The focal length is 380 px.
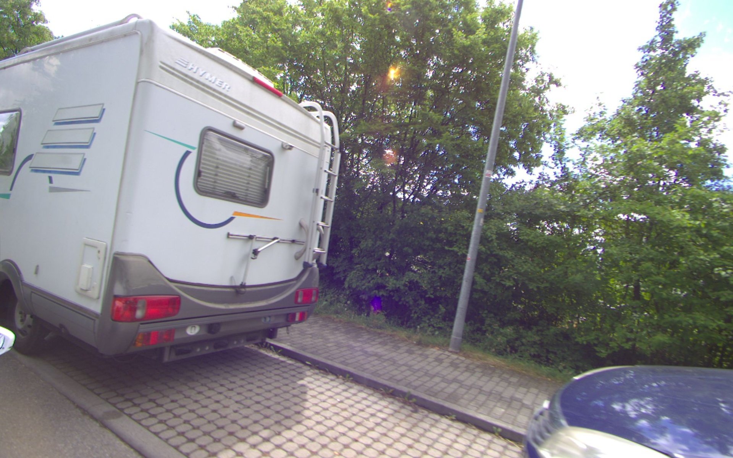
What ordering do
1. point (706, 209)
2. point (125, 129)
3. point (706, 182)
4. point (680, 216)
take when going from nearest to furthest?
point (125, 129)
point (680, 216)
point (706, 209)
point (706, 182)

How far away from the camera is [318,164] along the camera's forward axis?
408 centimetres

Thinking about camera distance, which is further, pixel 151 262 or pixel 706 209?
pixel 706 209

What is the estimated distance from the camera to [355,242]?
8.96m

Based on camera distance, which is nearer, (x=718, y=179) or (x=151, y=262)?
(x=151, y=262)

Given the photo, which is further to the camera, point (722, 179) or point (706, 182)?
point (706, 182)

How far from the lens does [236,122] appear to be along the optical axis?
317cm

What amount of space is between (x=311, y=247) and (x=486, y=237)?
4.08m

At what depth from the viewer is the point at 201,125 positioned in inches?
115

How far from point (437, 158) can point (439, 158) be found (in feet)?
0.37

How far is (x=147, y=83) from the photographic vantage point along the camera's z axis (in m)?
2.55

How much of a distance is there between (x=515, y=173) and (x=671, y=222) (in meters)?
5.66

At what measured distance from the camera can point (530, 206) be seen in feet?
23.6

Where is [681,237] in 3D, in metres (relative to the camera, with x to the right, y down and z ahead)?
(4.35, -0.03, 5.23)

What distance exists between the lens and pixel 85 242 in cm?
273

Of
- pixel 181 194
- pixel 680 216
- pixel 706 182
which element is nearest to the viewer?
pixel 181 194

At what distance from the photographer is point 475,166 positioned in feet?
26.4

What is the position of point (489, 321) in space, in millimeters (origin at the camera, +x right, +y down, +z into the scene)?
(2219, 1449, 6905)

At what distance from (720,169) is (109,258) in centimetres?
818

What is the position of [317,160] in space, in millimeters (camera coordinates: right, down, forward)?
(-563, -849, 4189)

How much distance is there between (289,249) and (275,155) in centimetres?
94

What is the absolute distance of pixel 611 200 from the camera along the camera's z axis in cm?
654

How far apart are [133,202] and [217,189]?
0.72 m
